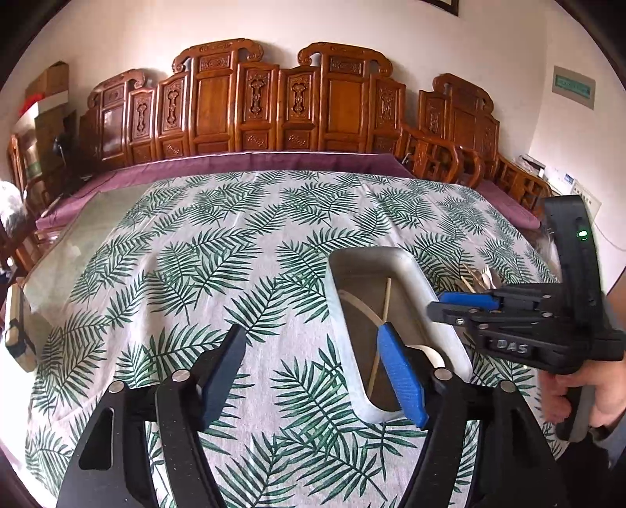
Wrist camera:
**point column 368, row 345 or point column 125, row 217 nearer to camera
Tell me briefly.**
Closer: point column 368, row 345

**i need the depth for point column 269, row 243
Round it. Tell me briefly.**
Close to 39 cm.

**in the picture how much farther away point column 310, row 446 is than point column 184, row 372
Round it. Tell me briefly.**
By about 11 cm.

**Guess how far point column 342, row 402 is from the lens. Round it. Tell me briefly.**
I'd say 22 cm.

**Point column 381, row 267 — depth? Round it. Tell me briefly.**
Looks like 34 cm.

